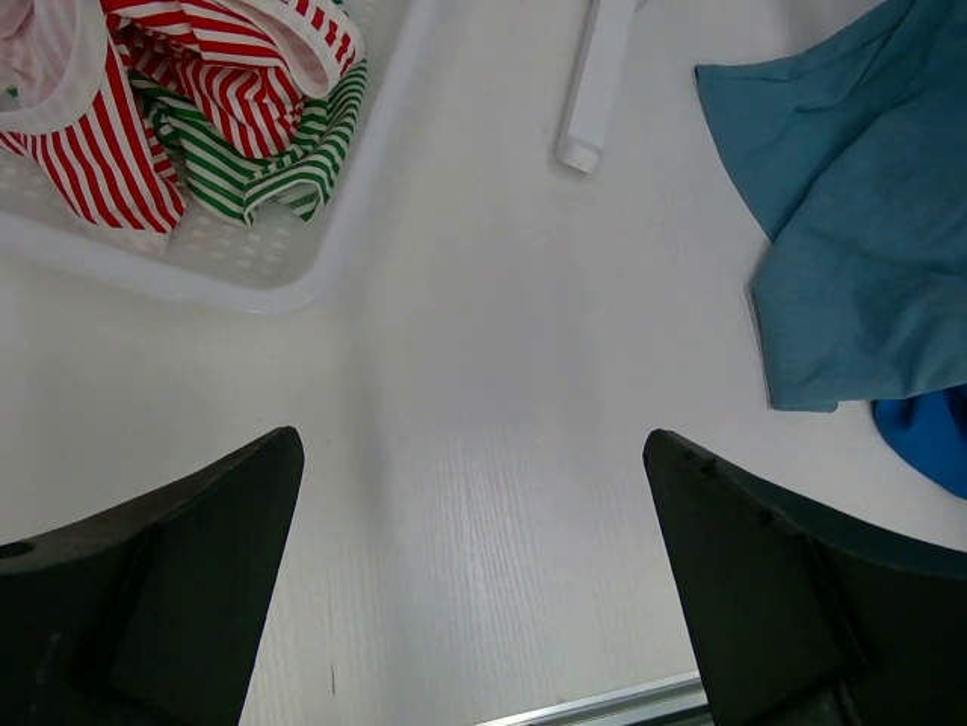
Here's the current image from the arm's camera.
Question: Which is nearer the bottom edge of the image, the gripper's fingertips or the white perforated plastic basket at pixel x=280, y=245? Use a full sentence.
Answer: The gripper's fingertips are closer to the bottom edge than the white perforated plastic basket at pixel x=280, y=245.

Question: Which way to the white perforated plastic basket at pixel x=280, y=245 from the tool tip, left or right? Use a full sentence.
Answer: In the photo, the white perforated plastic basket is found to the left of the gripper.

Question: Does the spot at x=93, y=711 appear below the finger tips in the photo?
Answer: Yes.

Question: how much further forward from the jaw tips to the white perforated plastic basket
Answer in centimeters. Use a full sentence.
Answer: The forward offset of the white perforated plastic basket from the gripper's fingertips along the gripper's pointing direction is 22.0 cm.

